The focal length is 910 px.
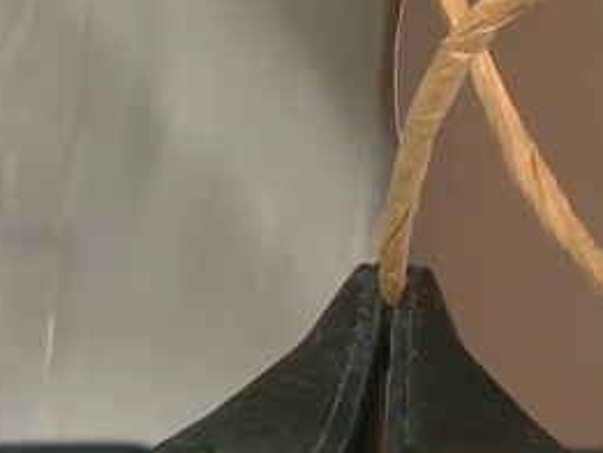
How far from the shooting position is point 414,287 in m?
0.132

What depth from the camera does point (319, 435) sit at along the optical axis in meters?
0.082

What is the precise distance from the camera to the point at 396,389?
0.310 ft

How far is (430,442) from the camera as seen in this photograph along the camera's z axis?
79 millimetres

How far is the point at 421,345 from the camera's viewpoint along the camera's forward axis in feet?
0.352

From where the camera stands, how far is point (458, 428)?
0.083 m
